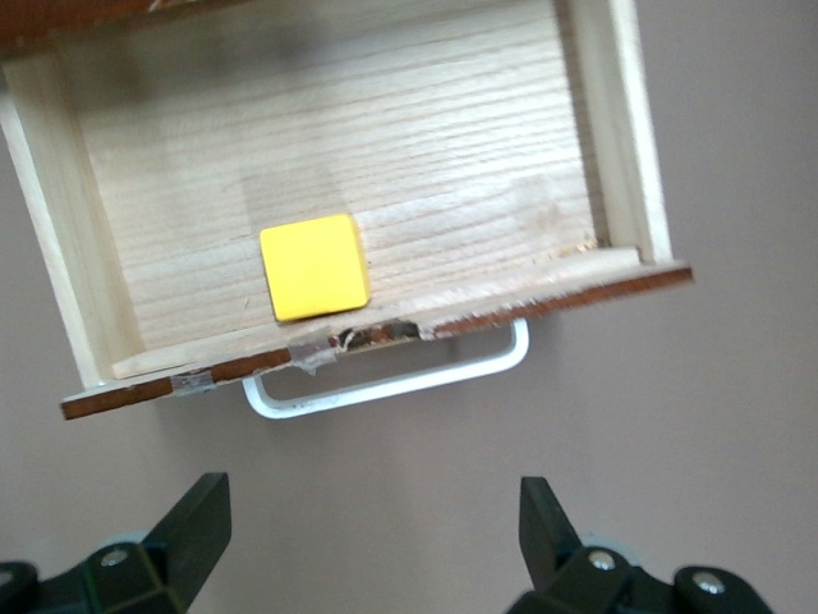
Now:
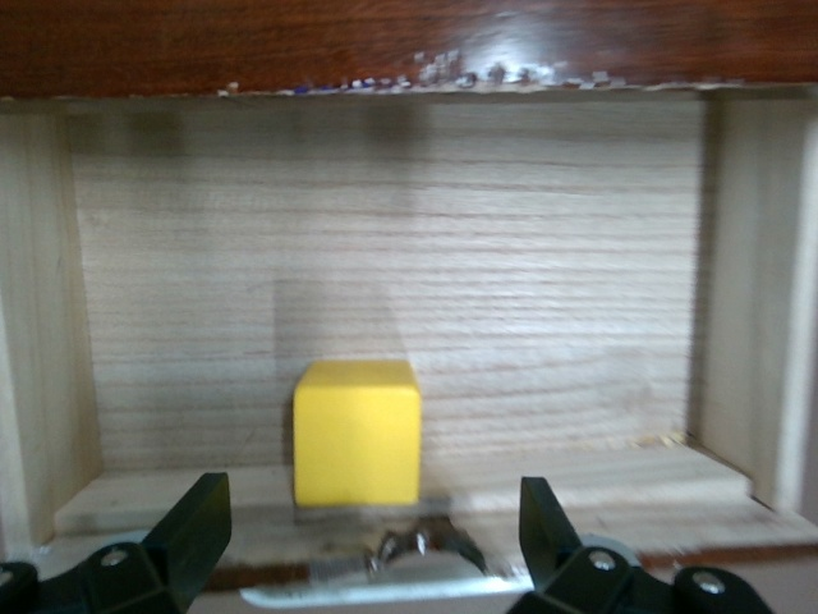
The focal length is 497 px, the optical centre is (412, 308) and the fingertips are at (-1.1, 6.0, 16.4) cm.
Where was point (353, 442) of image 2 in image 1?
[308, 267]
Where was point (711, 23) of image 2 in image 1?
out of view
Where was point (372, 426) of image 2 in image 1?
[319, 252]
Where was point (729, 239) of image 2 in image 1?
[587, 68]
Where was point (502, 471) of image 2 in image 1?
[442, 287]
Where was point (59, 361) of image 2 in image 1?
[96, 258]
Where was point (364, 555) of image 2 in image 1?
[330, 340]
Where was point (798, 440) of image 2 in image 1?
[656, 199]
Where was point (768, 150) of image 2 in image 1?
out of view
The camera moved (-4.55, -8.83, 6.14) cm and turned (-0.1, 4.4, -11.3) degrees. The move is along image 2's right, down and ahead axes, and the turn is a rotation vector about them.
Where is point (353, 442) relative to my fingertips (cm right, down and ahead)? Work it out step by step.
In image 1: (308, 267)
Lens distortion: small
Without the rotation = (308, 267) rotated by (0.1, -4.4, 11.3) degrees = (278, 242)
Parallax in y = 242 - 442 = -200 px
Pixels from centre = 242 - 308 = -66 px
Depth = (focal length × move down - pixels from centre × move ahead) / parallax = (497 × (-8.83) - (-66) × 6.14) / (-200) = (-4388.51 - (-405.24)) / (-200) = -3983.27 / (-200) = 19.9 cm
Right of the camera = (x - centre x) × depth / focal length = (353 - 412) × 19.9 / 497 = -2.4 cm
Down from the camera = (y - centre y) × depth / focal length = (442 - 308) × 19.9 / 497 = 5.4 cm
Offset = (right, down, depth) - fingertips = (-2.4, 5.4, 19.9) - (-1.1, 6.0, 16.4) = (-1.3, -0.6, 3.5) cm
Between the fingers? no
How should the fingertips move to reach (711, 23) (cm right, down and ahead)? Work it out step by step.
In image 1: out of view, so can't triangulate
Depth ≈ 15.2 cm
Right of the camera ≈ 9.3 cm
Down from the camera ≈ -8.9 cm
Offset = (right, down, depth) - fingertips = (9.3, -8.9, 15.2) - (-1.1, 6.0, 16.4) = (10.4, -14.9, -1.2) cm
Between the fingers? no
